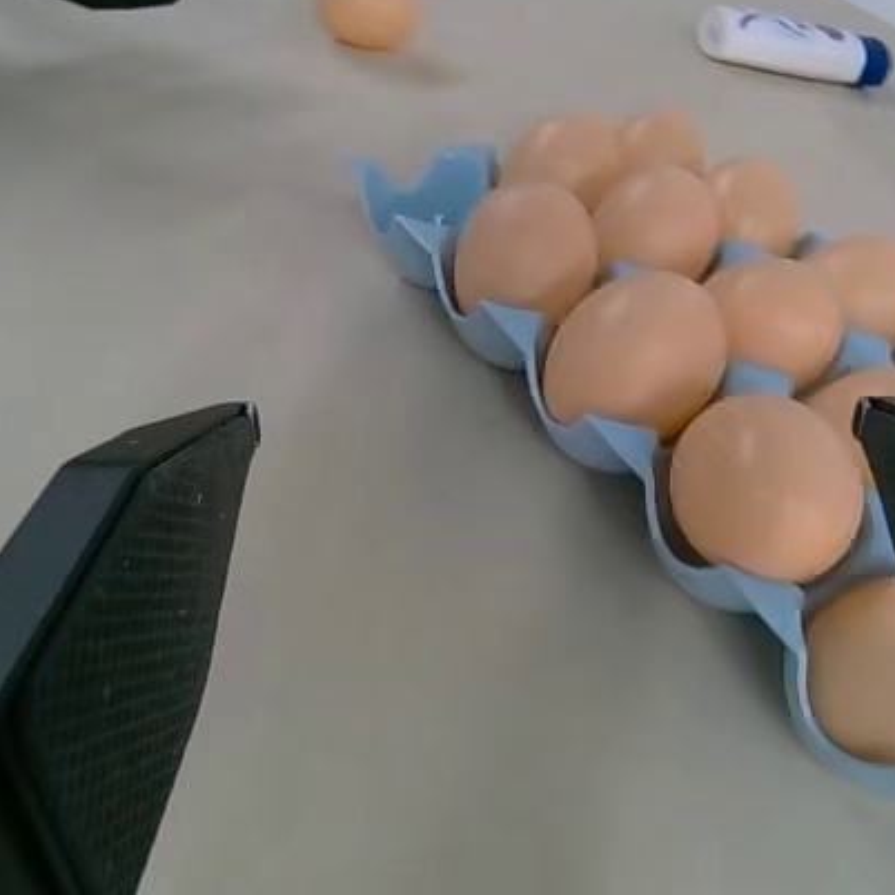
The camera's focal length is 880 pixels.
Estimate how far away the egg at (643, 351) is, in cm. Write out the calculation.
Actual span ≈ 4.5 cm
Endpoints: (552, 339), (724, 363)
Span in pixels = √((724 − 552)² + (363 − 339)²) = 174 px
Distance from the camera = focal length × actual span / span in pixels = 880 × 4.5 / 174 = 22.8 cm
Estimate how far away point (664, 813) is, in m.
0.169
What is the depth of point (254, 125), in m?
0.350
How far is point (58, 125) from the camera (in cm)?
31.3
